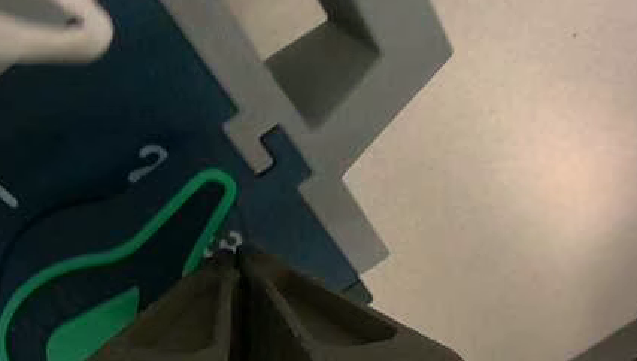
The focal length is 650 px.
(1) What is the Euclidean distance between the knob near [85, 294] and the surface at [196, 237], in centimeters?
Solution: 2.6 cm
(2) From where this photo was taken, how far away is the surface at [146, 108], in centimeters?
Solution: 12.9 cm
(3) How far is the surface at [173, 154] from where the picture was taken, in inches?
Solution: 5.4 in
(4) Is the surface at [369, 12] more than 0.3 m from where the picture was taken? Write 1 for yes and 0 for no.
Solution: 0
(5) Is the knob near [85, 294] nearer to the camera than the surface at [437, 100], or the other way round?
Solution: The knob near [85, 294]
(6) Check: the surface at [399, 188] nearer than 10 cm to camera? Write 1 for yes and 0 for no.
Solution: 0
